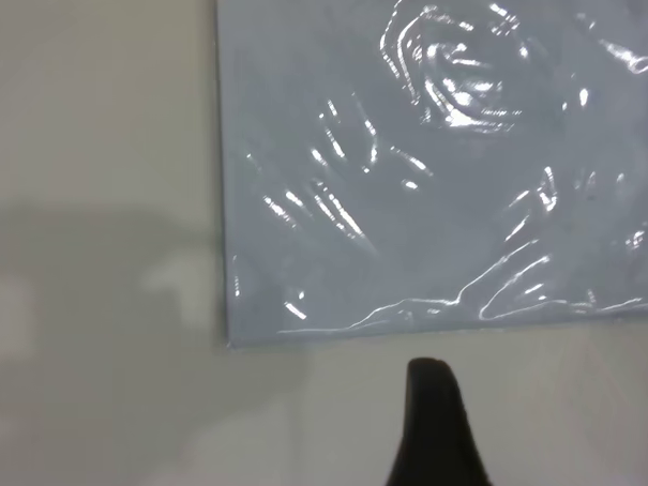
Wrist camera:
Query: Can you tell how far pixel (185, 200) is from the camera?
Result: about 0.339 m
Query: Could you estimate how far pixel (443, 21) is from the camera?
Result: about 0.381 m
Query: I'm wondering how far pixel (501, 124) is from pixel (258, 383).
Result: about 0.206 m
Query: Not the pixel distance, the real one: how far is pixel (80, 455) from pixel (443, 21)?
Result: about 0.302 m
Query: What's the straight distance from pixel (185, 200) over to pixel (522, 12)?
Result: about 0.229 m
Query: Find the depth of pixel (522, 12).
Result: about 0.397 m
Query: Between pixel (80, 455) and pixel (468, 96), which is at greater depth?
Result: pixel (468, 96)
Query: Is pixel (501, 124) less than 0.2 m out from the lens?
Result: no
